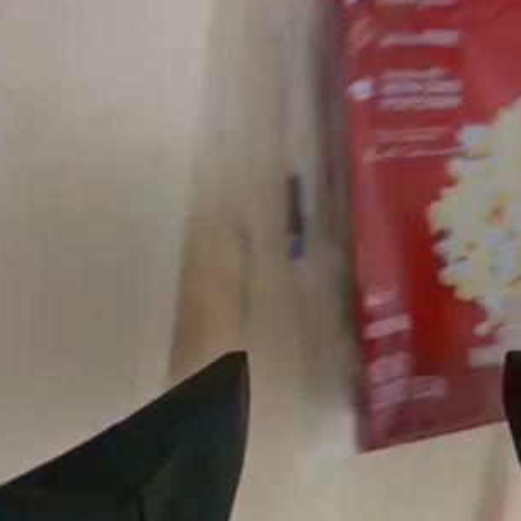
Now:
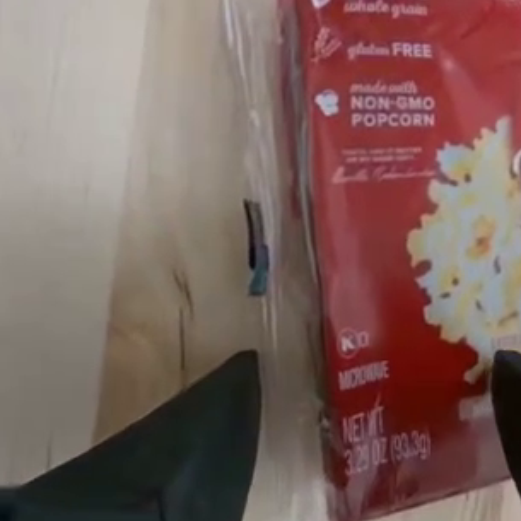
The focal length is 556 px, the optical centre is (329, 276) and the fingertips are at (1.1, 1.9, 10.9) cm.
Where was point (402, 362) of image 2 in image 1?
[421, 316]
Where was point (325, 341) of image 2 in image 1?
[356, 296]
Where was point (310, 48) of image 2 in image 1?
[345, 40]
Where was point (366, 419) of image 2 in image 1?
[389, 363]
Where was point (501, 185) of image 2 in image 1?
[518, 159]
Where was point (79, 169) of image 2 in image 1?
[153, 138]
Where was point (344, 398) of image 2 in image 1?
[369, 346]
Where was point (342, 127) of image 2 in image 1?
[373, 111]
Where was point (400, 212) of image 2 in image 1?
[424, 186]
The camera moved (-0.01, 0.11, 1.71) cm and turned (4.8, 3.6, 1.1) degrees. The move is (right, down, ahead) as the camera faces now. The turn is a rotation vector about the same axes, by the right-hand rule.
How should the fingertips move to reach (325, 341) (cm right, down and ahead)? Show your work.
Match in image 1: (356, 296)
Lens distortion: small
With the camera's turn undone = (356, 296) rotated by (-4.8, -3.6, -1.1) degrees = (322, 343)
Shift in x = 322 - 325 = -3 px, too small to triangulate
Depth: about 9.5 cm
Right of the camera = (x - centre x) * depth / focal length = (325 - 329) * 9.5 / 556 = -0.1 cm
Down from the camera = (y - centre y) * depth / focal length = (341 - 276) * 9.5 / 556 = 1.1 cm
Offset = (right, down, depth) - fingertips = (-0.1, 1.1, 9.5) - (1.1, 1.9, 10.9) = (-1.2, -0.8, -1.4) cm
Between the fingers? maybe
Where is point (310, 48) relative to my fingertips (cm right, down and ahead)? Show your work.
Match in image 1: (345, 40)
Lens distortion: small
With the camera's turn undone = (345, 40) rotated by (-4.8, -3.6, -1.1) degrees = (306, 93)
Shift in y = 93 - 48 = 45 px
Pixels from centre = 93 - 276 = -183 px
Depth = (focal length * move down - pixels from centre * move ahead) / shift = (556 * 0.11 - (-183) * 1.71) / 45 = (61.16 - (-312.93)) / 45 = 374.09 / 45 = 8.3 cm
Right of the camera = (x - centre x) * depth / focal length = (310 - 329) * 8.3 / 556 = -0.3 cm
Down from the camera = (y - centre y) * depth / focal length = (48 - 276) * 8.3 / 556 = -3.4 cm
Offset = (right, down, depth) - fingertips = (-0.3, -3.4, 8.3) - (1.1, 1.9, 10.9) = (-1.4, -5.3, -2.6) cm
Between the fingers? no
